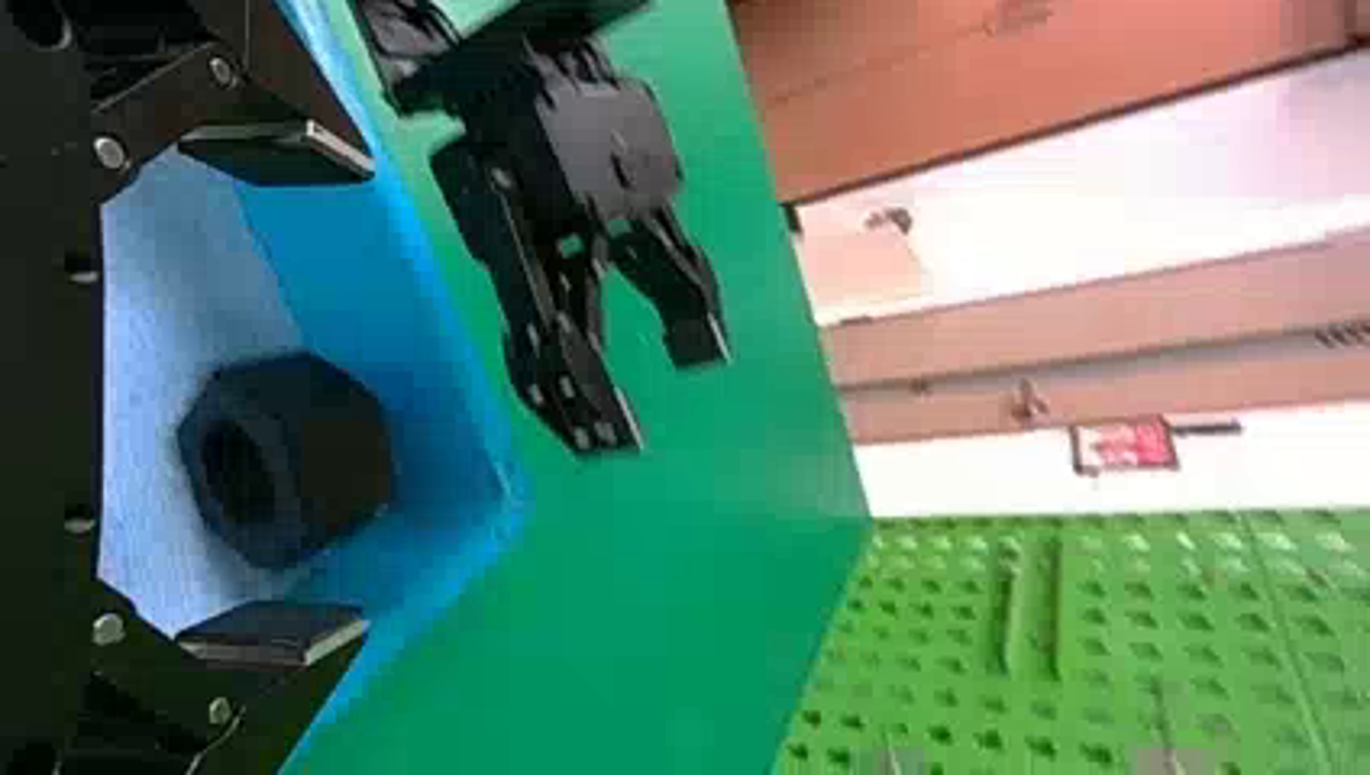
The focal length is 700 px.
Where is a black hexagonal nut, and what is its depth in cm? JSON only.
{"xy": [292, 460], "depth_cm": 31.2}
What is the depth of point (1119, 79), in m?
2.161
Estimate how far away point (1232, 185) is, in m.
2.106
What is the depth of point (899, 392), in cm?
190.7
